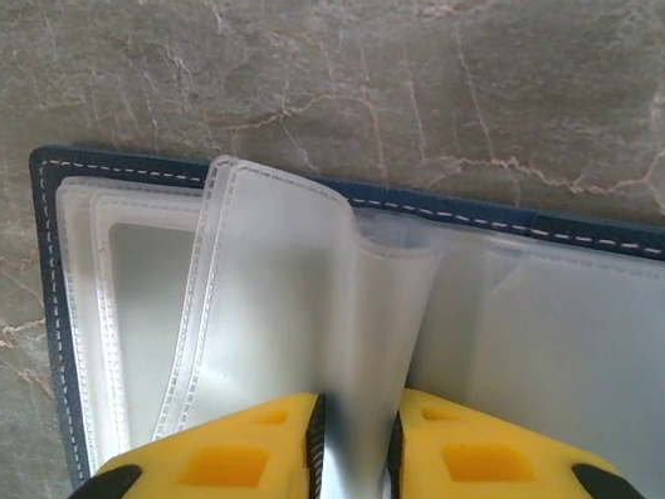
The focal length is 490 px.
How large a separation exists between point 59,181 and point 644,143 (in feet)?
0.369

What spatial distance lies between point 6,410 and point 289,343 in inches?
4.07

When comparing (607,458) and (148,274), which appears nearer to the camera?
(607,458)

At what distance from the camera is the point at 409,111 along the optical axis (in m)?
0.080

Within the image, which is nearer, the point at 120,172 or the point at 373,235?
the point at 373,235

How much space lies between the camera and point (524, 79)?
0.072 m

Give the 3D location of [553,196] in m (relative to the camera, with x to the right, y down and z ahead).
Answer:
(0.035, -0.008, 0.076)

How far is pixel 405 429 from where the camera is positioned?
0.246ft

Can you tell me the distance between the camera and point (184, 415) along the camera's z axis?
0.358ft

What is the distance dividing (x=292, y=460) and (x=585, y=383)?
0.047 metres

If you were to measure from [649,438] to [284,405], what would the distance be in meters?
0.059

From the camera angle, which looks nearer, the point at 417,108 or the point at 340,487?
the point at 417,108

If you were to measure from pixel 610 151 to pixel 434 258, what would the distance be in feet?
0.101

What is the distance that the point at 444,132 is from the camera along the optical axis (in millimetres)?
79

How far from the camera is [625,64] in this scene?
2.64 inches

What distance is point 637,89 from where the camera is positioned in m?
0.067

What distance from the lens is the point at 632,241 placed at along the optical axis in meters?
0.071

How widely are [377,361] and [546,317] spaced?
28 millimetres

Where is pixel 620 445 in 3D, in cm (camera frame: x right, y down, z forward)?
(4.7, 3.2, 7.8)

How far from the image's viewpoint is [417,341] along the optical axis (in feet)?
0.279

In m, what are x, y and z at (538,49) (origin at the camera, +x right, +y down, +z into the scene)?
(0.031, -0.030, 0.070)
